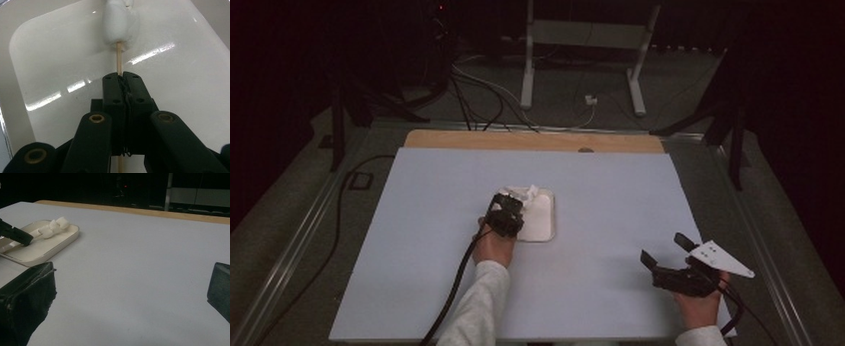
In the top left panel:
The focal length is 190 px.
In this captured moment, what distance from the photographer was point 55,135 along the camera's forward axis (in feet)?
0.348

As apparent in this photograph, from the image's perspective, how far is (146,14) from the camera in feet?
0.442

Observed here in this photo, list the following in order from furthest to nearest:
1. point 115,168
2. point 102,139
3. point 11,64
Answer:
1. point 11,64
2. point 115,168
3. point 102,139

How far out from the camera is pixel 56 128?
0.352 feet

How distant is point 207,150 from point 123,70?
0.075m

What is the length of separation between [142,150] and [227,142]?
61 millimetres

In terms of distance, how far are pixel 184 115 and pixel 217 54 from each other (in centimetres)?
4.8

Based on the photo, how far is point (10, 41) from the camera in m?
0.123

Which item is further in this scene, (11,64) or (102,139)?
(11,64)

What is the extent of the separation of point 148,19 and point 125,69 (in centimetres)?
4.2

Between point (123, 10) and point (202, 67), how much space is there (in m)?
0.066

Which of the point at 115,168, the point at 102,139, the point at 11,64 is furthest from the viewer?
the point at 11,64

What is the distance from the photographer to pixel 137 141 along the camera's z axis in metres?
0.076

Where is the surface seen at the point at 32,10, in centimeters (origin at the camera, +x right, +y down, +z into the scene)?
(-5.8, -5.3, 12.5)

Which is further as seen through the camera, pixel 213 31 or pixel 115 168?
pixel 213 31

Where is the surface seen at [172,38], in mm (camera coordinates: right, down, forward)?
(39, -33, 129)

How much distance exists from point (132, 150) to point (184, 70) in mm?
68

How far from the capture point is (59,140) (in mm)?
105

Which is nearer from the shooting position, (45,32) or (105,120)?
(105,120)

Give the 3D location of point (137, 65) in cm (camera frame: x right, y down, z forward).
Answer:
(1.4, -1.4, 12.2)

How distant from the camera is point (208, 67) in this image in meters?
0.123

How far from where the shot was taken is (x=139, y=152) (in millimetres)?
78

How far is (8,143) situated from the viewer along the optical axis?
0.087m
